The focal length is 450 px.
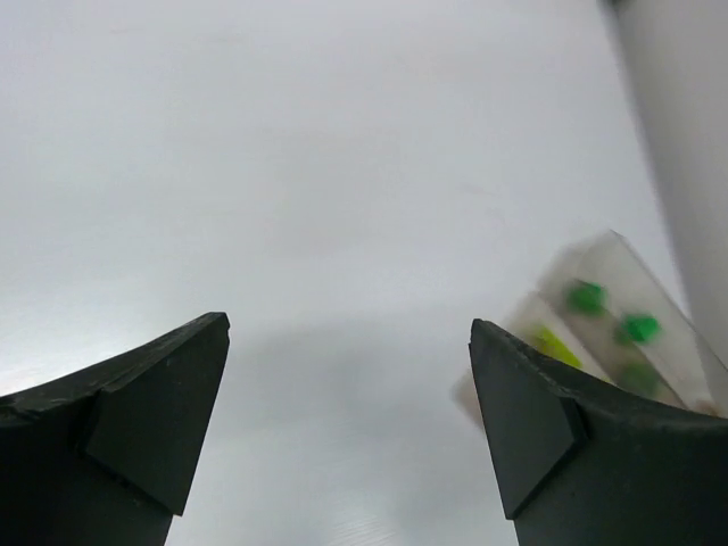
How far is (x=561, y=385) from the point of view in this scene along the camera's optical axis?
8.8 cm

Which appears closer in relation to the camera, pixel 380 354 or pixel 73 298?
pixel 73 298

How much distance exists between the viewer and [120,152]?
0.354m

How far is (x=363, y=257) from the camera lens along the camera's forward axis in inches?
16.12

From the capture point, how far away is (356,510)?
1.191 ft

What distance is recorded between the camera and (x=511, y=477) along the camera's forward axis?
107mm

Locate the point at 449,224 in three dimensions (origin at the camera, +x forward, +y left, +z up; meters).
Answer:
(0.450, -0.086, 0.053)

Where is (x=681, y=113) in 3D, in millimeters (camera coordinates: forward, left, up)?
(566, -407, 210)

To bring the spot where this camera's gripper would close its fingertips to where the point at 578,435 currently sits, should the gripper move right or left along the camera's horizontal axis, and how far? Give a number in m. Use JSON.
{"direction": "right", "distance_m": 0.042}

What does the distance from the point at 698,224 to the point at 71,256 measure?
2.256ft

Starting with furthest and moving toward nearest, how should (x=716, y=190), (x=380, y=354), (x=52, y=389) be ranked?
(x=716, y=190) → (x=380, y=354) → (x=52, y=389)

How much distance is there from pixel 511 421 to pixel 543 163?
47.1 cm

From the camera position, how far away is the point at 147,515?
0.098 m

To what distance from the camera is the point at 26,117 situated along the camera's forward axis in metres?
0.335

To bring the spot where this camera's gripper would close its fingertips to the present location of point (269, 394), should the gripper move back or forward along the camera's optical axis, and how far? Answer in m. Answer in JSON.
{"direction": "forward", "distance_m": 0.207}

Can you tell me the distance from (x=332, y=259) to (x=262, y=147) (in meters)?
0.118

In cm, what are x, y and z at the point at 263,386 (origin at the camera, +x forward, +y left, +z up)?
(35.6, 8.0, -8.7)

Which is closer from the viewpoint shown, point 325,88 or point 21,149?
point 21,149

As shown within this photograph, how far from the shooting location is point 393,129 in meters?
0.451

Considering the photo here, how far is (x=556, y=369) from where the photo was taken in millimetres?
98

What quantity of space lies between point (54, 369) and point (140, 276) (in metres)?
0.085

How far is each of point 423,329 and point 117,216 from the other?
0.274 metres

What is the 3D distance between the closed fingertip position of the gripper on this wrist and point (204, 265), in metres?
0.244

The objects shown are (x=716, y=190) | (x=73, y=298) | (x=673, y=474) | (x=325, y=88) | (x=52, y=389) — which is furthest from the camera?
(x=716, y=190)

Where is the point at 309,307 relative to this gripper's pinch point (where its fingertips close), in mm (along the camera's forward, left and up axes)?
(233, 40, -9)

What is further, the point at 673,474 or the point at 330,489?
the point at 330,489

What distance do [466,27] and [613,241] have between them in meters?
0.295
